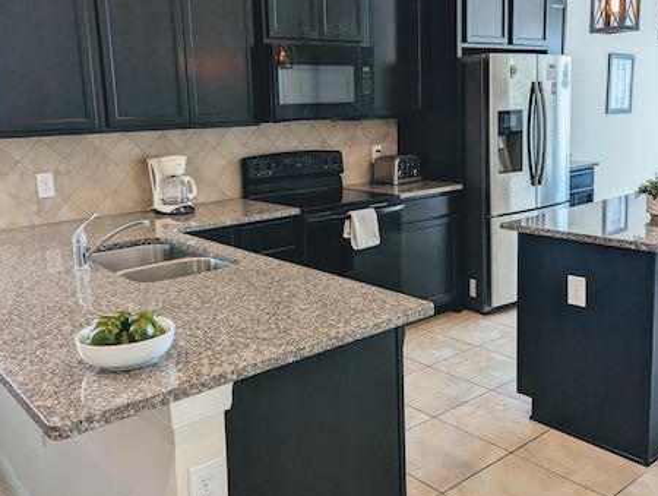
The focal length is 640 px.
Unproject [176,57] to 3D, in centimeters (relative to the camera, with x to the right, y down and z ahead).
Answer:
(-76, -95, 317)

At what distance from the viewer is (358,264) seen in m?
3.75

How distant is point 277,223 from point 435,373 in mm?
1171

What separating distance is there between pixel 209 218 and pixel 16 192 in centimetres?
93

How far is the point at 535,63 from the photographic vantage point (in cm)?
421

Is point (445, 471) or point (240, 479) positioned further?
point (445, 471)

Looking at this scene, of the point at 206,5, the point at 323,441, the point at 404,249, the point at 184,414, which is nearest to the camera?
the point at 184,414

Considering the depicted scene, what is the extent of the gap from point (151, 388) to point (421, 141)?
3538 millimetres

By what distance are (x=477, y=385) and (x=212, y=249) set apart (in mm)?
1635

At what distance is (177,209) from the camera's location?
333cm

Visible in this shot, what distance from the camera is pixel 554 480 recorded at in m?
2.52

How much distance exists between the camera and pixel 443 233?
4.26m

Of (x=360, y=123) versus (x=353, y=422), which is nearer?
(x=353, y=422)

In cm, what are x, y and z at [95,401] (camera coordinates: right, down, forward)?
(-43, 28, 122)

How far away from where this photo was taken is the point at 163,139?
3.51m

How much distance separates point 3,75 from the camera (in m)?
2.72

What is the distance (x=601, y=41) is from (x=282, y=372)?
5.64 meters

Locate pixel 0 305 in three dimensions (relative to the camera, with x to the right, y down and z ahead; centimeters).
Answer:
(-94, 16, 188)

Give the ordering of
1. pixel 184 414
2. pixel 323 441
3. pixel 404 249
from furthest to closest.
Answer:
pixel 404 249 → pixel 323 441 → pixel 184 414

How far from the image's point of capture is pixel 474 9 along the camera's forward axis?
411cm

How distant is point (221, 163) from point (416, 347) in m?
1.58

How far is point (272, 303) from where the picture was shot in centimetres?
178

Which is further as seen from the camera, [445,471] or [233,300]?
[445,471]
